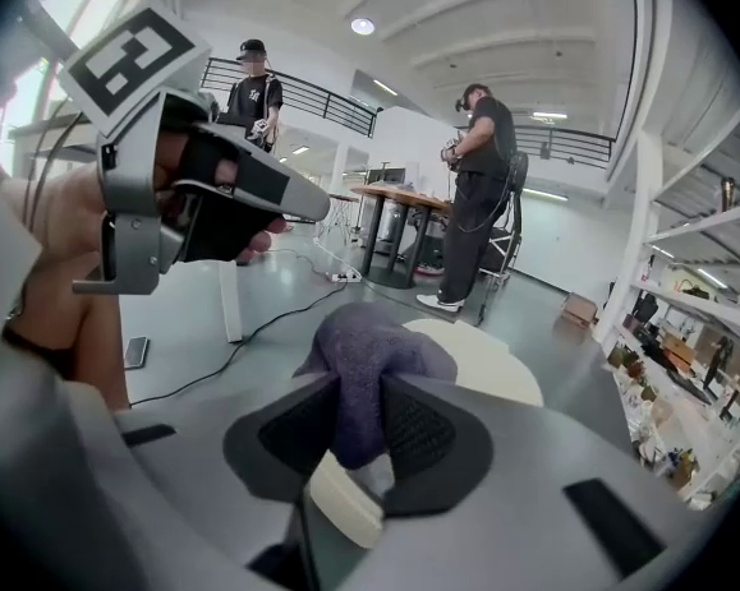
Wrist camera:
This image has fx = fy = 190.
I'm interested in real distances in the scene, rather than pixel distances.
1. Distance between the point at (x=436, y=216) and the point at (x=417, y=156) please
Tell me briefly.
2.73 metres or so.
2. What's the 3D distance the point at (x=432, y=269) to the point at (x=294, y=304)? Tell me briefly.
roughly 1.73 metres
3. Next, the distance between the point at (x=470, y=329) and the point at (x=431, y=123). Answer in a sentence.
I'd say 4.89 metres.
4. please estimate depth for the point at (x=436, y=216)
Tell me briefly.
2.00 metres or so.
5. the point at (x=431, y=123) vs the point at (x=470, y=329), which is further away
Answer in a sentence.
The point at (x=431, y=123), it's more distant.
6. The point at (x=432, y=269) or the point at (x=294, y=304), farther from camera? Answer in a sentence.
That would be the point at (x=432, y=269).
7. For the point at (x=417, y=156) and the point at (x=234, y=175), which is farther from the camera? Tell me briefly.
The point at (x=417, y=156).
